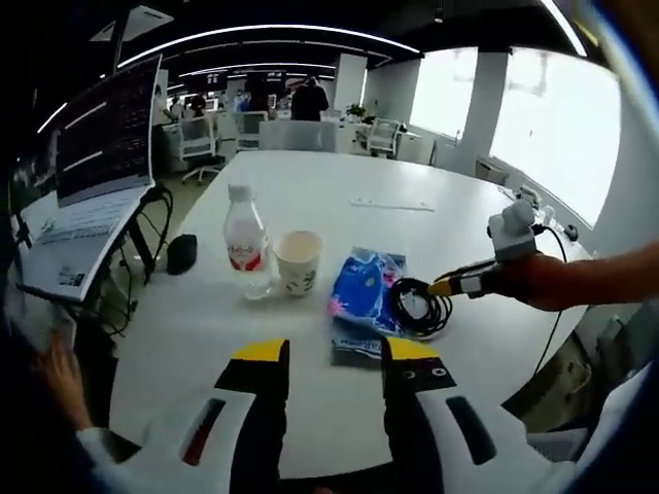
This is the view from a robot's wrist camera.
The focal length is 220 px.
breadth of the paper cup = 0.053 metres
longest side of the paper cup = 0.094 metres
